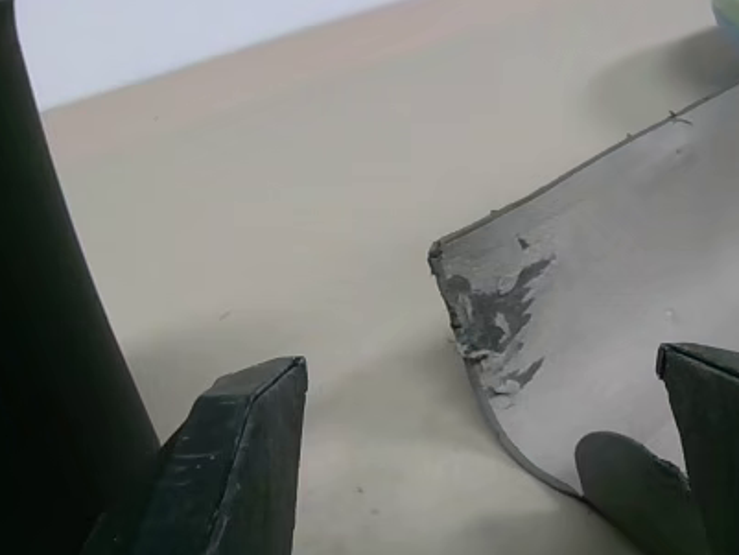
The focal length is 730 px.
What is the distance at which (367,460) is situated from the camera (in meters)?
0.164

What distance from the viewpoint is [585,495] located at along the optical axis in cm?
14.0

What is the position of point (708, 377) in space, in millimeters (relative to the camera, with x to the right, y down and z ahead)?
(42, 12, 87)

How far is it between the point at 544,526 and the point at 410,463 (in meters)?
0.034

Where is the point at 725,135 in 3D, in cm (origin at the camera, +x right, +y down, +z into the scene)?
(9.3, -3.7, 18.5)

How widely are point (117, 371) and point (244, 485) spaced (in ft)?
0.187

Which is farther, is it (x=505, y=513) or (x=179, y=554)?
(x=505, y=513)

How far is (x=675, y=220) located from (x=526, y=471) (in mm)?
75

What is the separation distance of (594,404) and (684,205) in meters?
0.059

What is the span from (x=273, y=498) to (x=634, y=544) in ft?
0.266

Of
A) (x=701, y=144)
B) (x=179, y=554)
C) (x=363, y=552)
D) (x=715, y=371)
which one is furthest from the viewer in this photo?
(x=701, y=144)

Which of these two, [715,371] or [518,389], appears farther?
[518,389]

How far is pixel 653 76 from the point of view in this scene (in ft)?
1.137

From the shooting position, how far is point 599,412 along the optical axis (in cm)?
15.6

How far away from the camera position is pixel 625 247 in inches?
6.73

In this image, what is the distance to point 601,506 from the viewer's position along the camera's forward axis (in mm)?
136

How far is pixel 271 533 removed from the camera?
0.260 feet

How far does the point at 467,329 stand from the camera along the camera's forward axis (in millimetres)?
161

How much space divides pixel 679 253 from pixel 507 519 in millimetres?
82

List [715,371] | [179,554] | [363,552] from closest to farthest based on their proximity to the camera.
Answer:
[179,554] < [715,371] < [363,552]

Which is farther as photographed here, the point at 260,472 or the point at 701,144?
the point at 701,144

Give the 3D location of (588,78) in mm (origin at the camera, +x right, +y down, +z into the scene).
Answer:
(110, -100, 361)

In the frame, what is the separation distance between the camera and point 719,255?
0.181 meters
